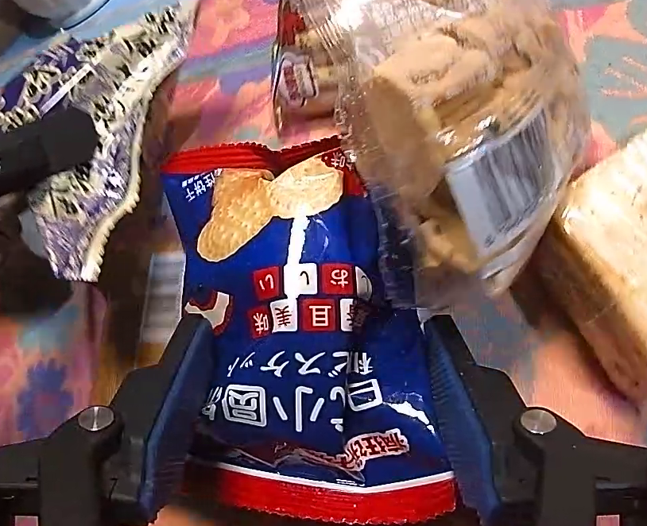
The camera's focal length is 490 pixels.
Find a blue-and-red cracker bag and give the pixel. Don't guess: give "skip" if it isn't shown.
=> [300, 305]
